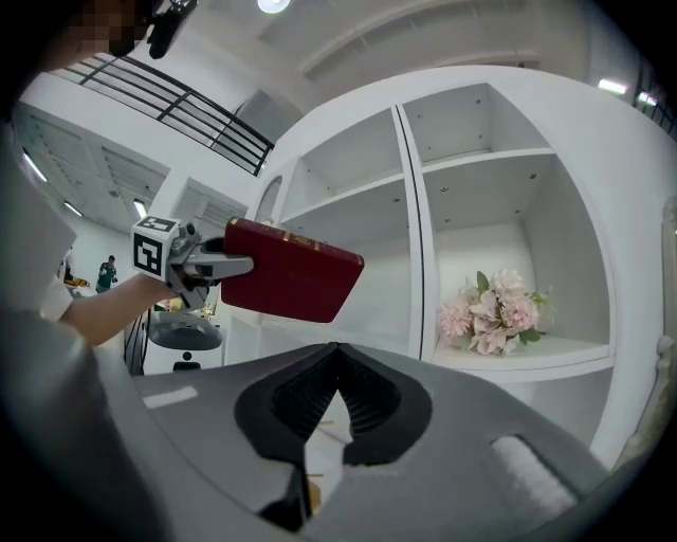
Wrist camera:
**Question:** How far apart, point to point, are point (352, 291) and point (239, 175)?
(A) 0.659 m
(B) 3.512 m
(C) 2.010 m
(D) 1.151 m
**Answer:** (C)

**Question:** How far apart, point to point, are point (189, 267) and point (382, 330)?
(A) 0.465 m
(B) 0.794 m
**Answer:** (A)

**Question:** How far apart, point to point, are point (473, 248) and point (258, 161)?
(A) 2.640 m
(B) 1.540 m
(C) 4.527 m
(D) 7.762 m
**Answer:** (A)

**Question:** What's the camera's distance to point (473, 248)?
(A) 0.214 m
(B) 0.340 m
**Answer:** (B)

**Question:** camera to point (189, 267) distance pls
(A) 1.233 m
(B) 0.172 m
(C) 0.331 m
(D) 0.639 m
**Answer:** (B)

**Question:** Is it the case that point (239, 175) lies farther from the camera than point (343, 227)?
(A) Yes
(B) No
**Answer:** (A)

**Question:** Distance from camera to point (352, 291) minus distance to point (382, 330): what is it?
(A) 0.057 m
(B) 0.035 m
(C) 0.158 m
(D) 0.095 m
**Answer:** (D)

